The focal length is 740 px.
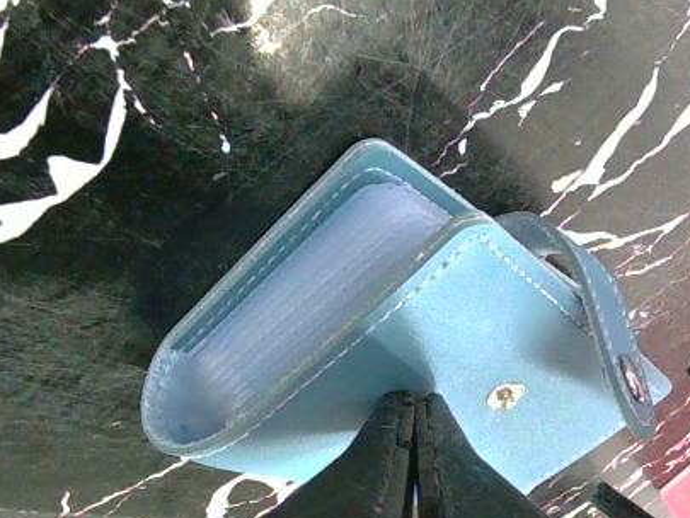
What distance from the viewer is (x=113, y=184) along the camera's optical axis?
12.0 cm

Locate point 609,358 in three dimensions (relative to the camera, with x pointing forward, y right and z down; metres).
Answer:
(0.133, 0.050, 0.019)

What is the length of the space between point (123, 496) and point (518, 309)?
111mm

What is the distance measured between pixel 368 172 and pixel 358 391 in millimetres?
39

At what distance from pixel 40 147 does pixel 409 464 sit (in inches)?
2.75

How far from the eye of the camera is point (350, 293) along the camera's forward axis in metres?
0.126

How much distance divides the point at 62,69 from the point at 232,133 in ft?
0.087

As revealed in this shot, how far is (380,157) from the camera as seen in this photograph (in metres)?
0.129

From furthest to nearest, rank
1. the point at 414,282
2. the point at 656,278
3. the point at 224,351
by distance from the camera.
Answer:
1. the point at 656,278
2. the point at 224,351
3. the point at 414,282

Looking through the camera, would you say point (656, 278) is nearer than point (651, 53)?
No

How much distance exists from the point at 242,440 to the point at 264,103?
58 millimetres

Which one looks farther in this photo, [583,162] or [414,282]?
[583,162]

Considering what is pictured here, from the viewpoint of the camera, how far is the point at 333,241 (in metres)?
0.131

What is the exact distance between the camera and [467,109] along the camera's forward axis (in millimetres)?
135

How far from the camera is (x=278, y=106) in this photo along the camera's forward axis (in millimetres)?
120

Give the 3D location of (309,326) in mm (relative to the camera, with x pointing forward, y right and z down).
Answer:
(129, -6, 12)

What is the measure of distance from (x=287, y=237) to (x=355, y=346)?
0.080 feet

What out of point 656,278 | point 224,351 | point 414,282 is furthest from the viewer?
point 656,278

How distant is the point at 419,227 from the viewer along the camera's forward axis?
12.4 centimetres

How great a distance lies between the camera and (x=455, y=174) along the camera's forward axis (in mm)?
145

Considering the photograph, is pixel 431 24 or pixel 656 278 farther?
pixel 656 278

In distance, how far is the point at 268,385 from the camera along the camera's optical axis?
0.427 feet

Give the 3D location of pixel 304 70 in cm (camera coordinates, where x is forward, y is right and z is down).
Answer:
(11.8, -0.6, -2.9)
